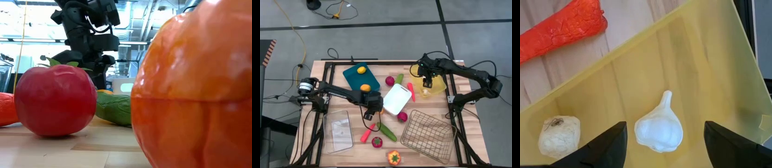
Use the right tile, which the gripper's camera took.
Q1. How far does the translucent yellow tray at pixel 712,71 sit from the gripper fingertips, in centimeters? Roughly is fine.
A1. 18 centimeters.

